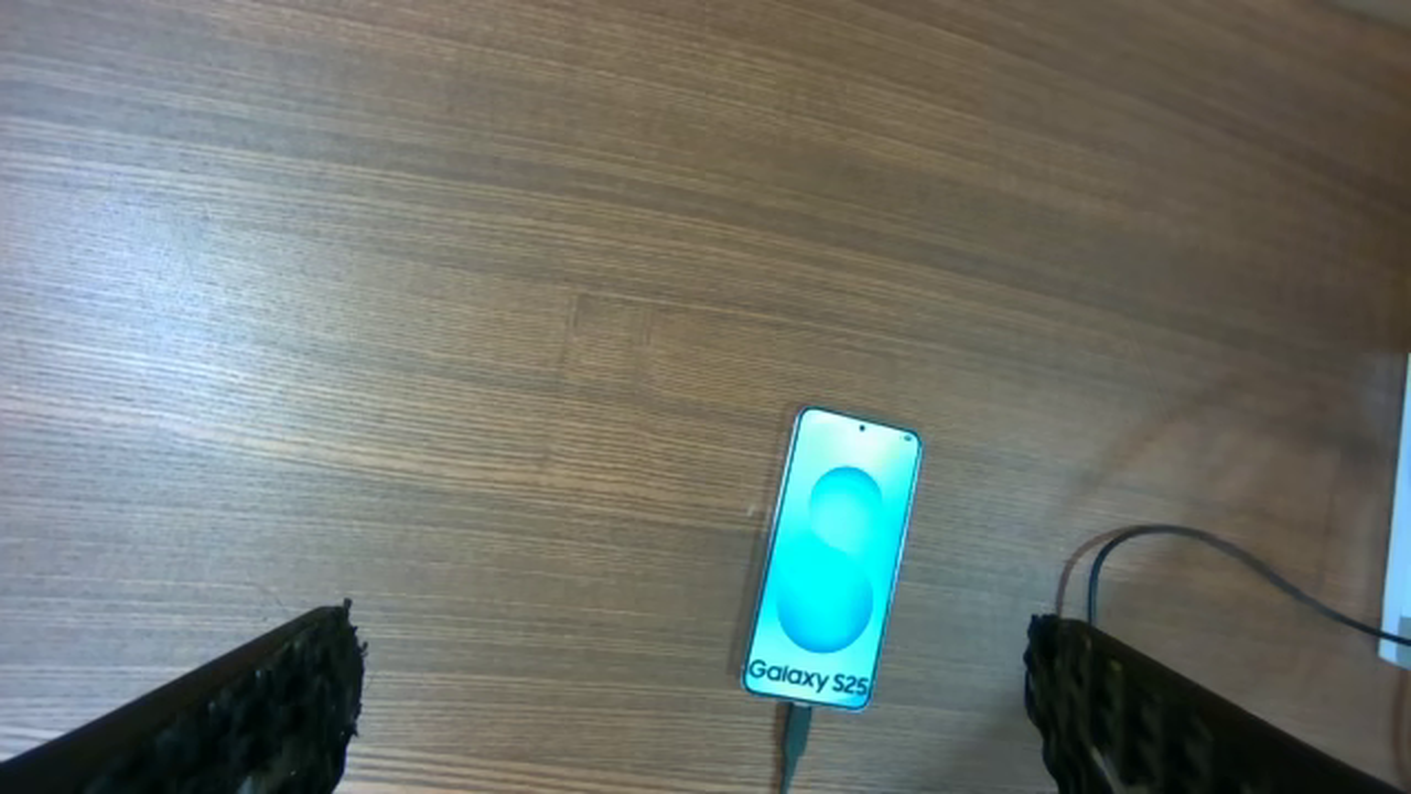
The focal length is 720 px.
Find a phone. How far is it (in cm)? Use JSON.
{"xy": [854, 455], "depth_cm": 36.8}
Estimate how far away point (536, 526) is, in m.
0.340
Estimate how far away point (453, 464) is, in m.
0.333
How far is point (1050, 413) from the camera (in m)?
0.406
